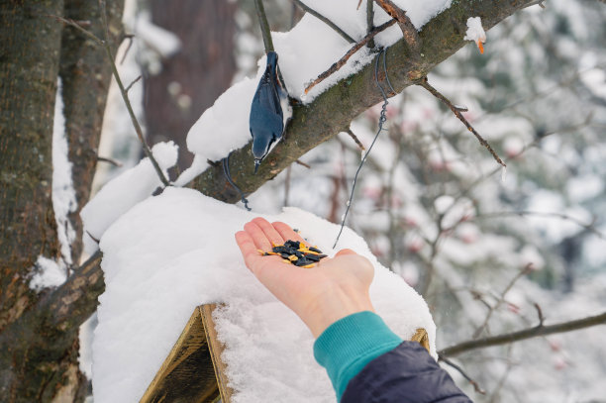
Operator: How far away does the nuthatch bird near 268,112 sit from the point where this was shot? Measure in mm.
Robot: Looks like 687 millimetres.
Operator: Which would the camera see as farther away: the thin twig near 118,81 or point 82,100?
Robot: Point 82,100 is further.
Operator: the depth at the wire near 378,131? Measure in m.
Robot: Approximately 0.624 metres.
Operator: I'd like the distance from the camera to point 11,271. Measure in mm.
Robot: Its depth is about 853 millimetres.
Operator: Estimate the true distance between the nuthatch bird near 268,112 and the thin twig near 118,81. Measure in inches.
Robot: About 8.3 inches, straight-line.
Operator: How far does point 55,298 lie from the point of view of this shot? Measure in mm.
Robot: 852 millimetres or so.
